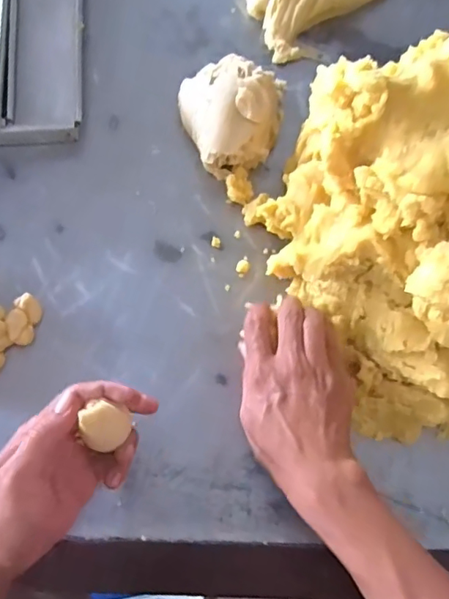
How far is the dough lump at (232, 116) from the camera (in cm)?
49.5
